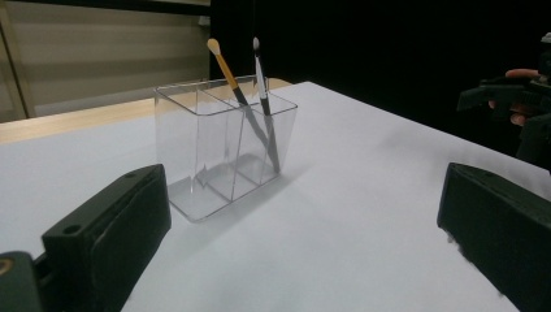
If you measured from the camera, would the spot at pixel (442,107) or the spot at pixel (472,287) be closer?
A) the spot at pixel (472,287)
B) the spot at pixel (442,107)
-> A
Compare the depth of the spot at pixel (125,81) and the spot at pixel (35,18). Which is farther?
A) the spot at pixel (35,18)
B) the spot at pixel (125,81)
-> B
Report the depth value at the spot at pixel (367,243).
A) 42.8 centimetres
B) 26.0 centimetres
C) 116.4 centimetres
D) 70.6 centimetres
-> B
